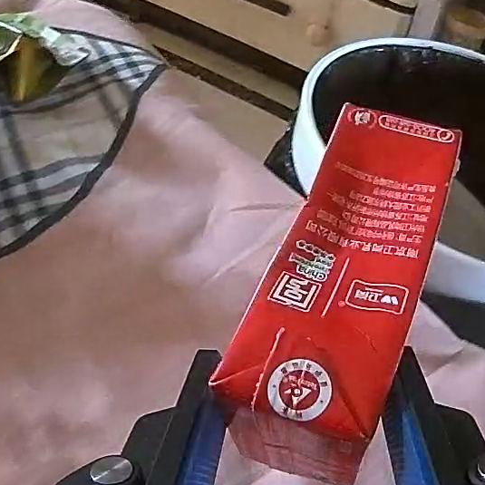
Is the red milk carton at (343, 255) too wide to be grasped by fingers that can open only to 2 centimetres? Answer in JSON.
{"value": true}

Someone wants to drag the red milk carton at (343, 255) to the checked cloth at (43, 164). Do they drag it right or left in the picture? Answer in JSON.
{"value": "left"}

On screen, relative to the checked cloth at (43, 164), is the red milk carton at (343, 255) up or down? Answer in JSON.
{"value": "down"}

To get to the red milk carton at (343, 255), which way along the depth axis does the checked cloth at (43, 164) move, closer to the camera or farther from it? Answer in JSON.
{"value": "closer"}

